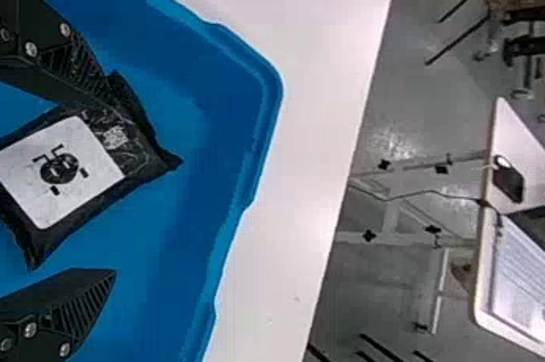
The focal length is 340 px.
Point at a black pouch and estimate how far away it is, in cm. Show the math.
Location: (46, 175)
Opposite edges: (31, 121), (97, 213)
Apparent size = √((97 - 31)² + (213 - 121)²) = 113 px
Physical size ≈ 7.5 cm
Depth = focal length × physical size / apparent size = 340 × 7.5 / 113 = 22.6 cm
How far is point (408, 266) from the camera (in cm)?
184.5
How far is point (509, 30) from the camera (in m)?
2.749
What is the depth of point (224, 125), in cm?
32.0
